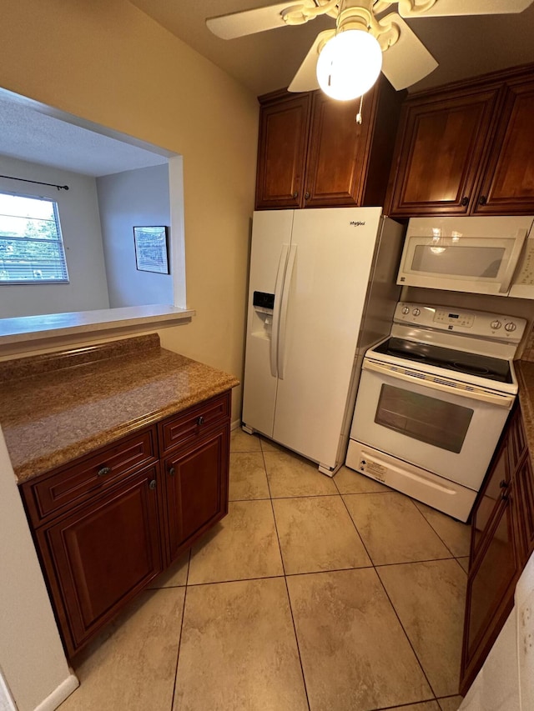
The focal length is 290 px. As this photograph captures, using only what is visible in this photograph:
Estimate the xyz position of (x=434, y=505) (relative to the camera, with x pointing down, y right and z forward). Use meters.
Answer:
(0.96, 1.06, 1.87)

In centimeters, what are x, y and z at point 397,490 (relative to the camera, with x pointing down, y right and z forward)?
(92, 89, 201)

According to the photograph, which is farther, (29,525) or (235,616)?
(235,616)

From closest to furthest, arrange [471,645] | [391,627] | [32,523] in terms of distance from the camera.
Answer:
[32,523], [471,645], [391,627]

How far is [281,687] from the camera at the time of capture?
108 centimetres

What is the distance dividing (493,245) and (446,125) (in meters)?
0.71

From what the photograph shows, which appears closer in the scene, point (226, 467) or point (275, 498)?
point (226, 467)

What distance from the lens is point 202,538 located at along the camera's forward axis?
1.61m

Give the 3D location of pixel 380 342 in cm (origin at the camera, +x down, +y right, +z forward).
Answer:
(-9, 81, 209)

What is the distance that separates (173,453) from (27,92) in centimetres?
143

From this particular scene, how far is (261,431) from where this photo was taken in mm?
2406

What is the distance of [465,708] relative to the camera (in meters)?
0.90

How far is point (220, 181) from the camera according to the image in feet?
6.05

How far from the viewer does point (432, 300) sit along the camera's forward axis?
7.09 ft

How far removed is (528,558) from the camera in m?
0.79

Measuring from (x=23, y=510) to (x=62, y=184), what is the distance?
4559 mm

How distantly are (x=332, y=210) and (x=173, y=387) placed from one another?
130 cm

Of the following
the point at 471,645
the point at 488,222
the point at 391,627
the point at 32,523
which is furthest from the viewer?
the point at 488,222

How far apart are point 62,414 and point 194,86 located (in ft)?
5.77

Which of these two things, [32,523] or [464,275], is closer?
[32,523]

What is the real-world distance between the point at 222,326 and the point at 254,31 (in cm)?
150

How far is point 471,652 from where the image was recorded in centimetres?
104

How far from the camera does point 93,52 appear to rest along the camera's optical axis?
3.90ft
